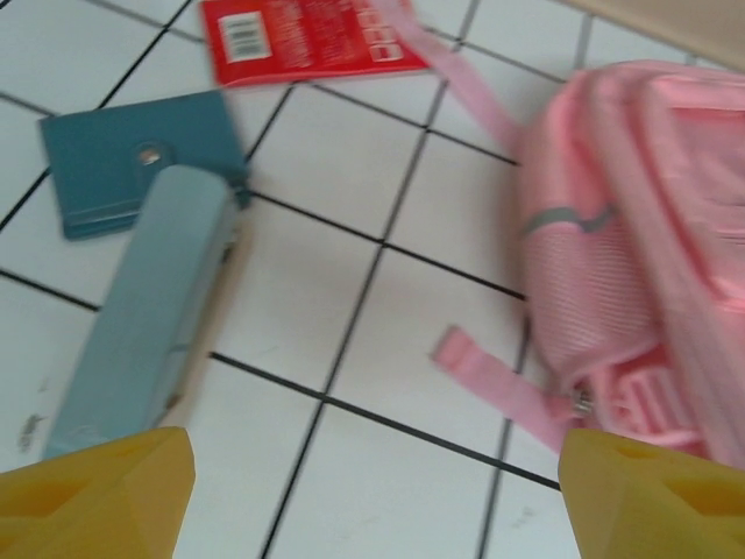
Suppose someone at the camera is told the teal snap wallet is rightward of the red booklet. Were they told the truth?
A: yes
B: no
B: no
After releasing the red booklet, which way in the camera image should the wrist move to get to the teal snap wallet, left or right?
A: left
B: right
A: left
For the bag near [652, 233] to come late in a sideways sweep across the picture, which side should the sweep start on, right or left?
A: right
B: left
B: left
